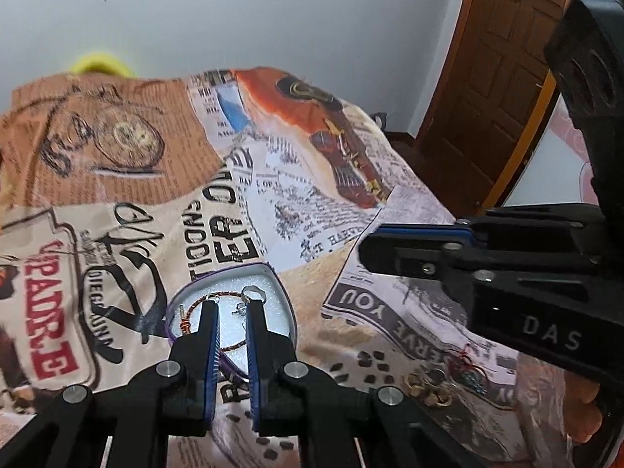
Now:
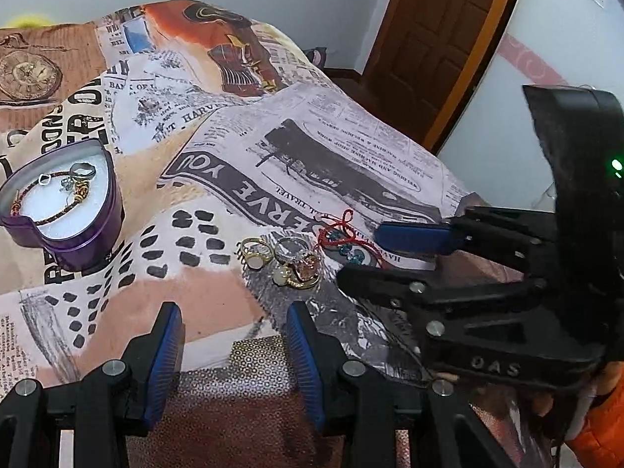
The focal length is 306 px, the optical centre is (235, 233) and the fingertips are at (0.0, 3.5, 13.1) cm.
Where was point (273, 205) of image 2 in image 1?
[417, 340]
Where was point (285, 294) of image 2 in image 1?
[433, 412]
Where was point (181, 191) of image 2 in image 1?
[357, 331]
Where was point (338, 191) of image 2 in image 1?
[452, 318]
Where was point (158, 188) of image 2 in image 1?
[324, 318]
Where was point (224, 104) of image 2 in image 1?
[361, 226]
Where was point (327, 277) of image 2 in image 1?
[456, 397]
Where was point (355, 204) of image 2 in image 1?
[464, 330]
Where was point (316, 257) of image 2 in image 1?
[449, 383]
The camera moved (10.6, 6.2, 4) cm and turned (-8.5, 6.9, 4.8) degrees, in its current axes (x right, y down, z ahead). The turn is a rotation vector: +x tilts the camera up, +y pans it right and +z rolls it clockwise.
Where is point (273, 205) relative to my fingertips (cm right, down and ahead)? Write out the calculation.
In image 1: (417, 340)
Lens distortion: too large to triangulate
Depth ≈ 19.8 cm
Right of the camera = (x − centre x) × depth / focal length = (273 − 235) × 19.8 / 306 = 2.5 cm
Down from the camera = (y − centre y) × depth / focal length = (205 − 233) × 19.8 / 306 = -1.8 cm
Offset = (right, down, depth) − fingertips = (2.5, -1.8, 19.8) − (0.0, 3.5, 13.1) = (2.5, -5.3, 6.7) cm
Between the fingers? no
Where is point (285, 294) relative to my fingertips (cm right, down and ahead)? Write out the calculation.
In image 1: (433, 412)
Lens distortion: too large to triangulate
Depth ≈ 15.3 cm
Right of the camera = (x − centre x) × depth / focal length = (285 − 235) × 15.3 / 306 = 2.5 cm
Down from the camera = (y − centre y) × depth / focal length = (294 − 233) × 15.3 / 306 = 3.1 cm
Offset = (right, down, depth) − fingertips = (2.5, 3.1, 15.3) − (0.0, 3.5, 13.1) = (2.5, -0.4, 2.2) cm
Between the fingers? no
